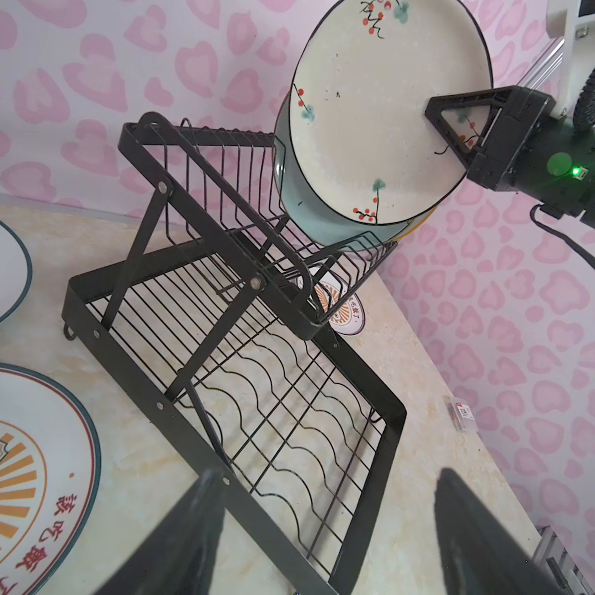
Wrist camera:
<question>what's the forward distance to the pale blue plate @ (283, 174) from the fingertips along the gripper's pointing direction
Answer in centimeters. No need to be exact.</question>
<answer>About 38 cm along the axis.</answer>
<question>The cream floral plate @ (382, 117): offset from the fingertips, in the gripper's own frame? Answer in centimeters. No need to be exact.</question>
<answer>Using the gripper's own axes, the move from the fingertips to the cream floral plate @ (382, 117) is 6 cm to the right, 9 cm up and 31 cm forward.</answer>
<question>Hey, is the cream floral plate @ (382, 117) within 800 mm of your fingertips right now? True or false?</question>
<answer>True.</answer>
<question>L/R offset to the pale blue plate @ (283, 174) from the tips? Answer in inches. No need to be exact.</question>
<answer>For the pale blue plate @ (283, 174): 2 in to the left.</answer>
